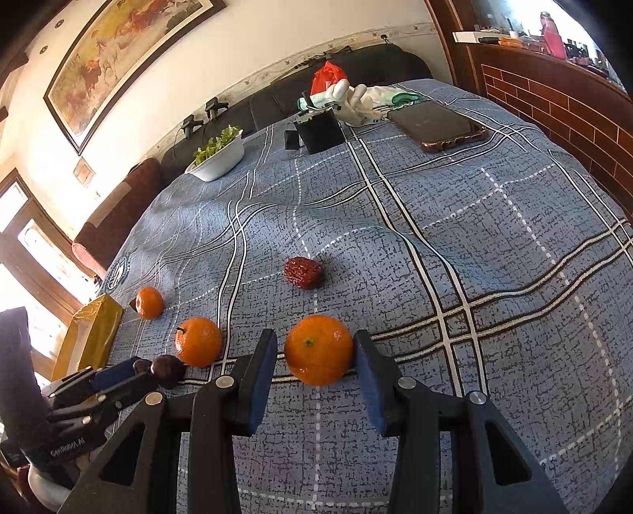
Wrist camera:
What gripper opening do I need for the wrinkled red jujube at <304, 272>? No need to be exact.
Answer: 20 mm
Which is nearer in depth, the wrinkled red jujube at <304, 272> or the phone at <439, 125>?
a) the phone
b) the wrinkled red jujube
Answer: b
